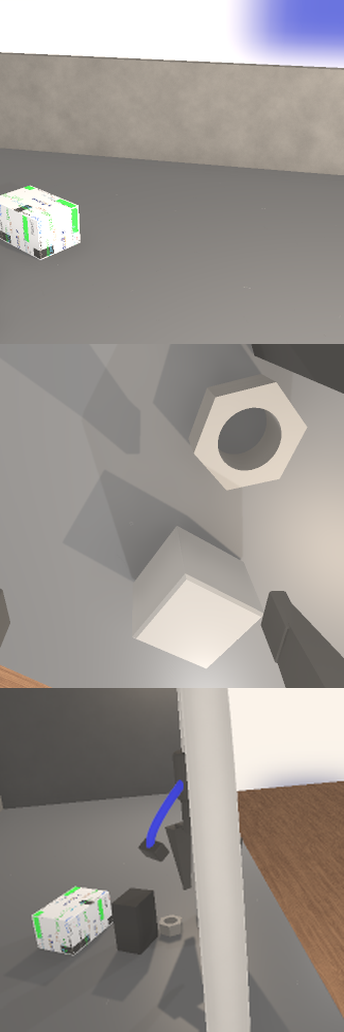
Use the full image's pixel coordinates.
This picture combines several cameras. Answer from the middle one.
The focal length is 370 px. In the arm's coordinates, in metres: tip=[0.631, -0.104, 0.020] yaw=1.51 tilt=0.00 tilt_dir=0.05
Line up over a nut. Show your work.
Nut: at (269, 446)
Where the gripper would land: (136, 523)
Gap right in the image ≈ 0.055 m
Gap up in the image ≈ 0.043 m
Image right, in the arm's axes = (cos(yaw), sin(yaw)) = (cos(1.51), sin(1.51)) = (0.061, 0.998)
Image up, in the arm's axes = (-sin(yaw), cos(yaw)) = (-0.998, 0.061)
Move = gap right × image right + gap up × image up = 0.055 × (0.061, 0.998) + 0.043 × (-0.998, 0.061) = (-0.040, 0.058) m
Target = tip + move = (0.631, -0.104) + (-0.040, 0.058) = (0.591, -0.046) m
Distance to move = √((-0.040)² + 0.058²) = 0.070 m
Lined up to begin with (within 0.02 m)? 0.070 ≥ 0.02, so no
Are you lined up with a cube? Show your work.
Cube: at (193, 599)
Where the gripper would land: (136, 523)
Gap right in the image ≈ 0.025 m
Gap up in the image ≈ -0.014 m
Image right, in the arm's axes = (cos(yaw), sin(yaw)) = (cos(1.51), sin(1.51)) = (0.061, 0.998)
Image up, in the arm's axes = (-sin(yaw), cos(yaw)) = (-0.998, 0.061)
Move = gap right × image right + gap up × image up = 0.025 × (0.061, 0.998) + (-0.014) × (-0.998, 0.061) = (0.015, 0.024) m
Target = tip + move = (0.631, -0.104) + (0.015, 0.024) = (0.646, -0.080) m
Distance to move = √(0.015² + 0.024²) = 0.028 m
Lined up (within 0.02 m)? 0.028 ≥ 0.02, so no
